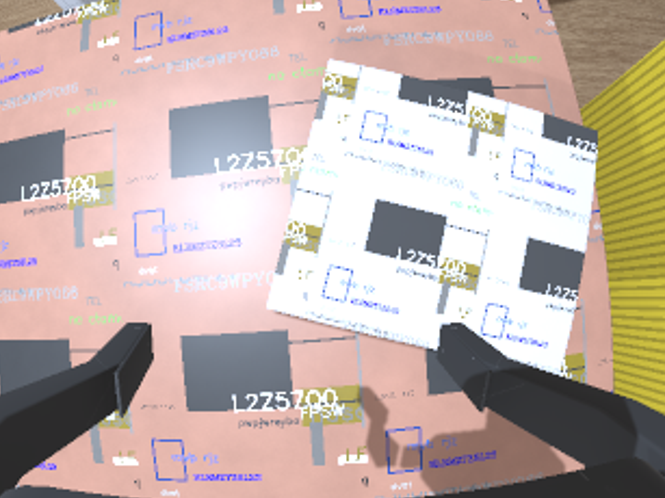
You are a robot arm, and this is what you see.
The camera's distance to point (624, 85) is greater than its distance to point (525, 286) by 0.416 meters.
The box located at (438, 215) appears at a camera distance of 0.389 meters.
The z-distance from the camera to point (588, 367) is 0.401 meters.
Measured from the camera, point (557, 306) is 0.382 meters away.
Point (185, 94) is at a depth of 0.425 meters.
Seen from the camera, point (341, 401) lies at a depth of 0.401 meters.
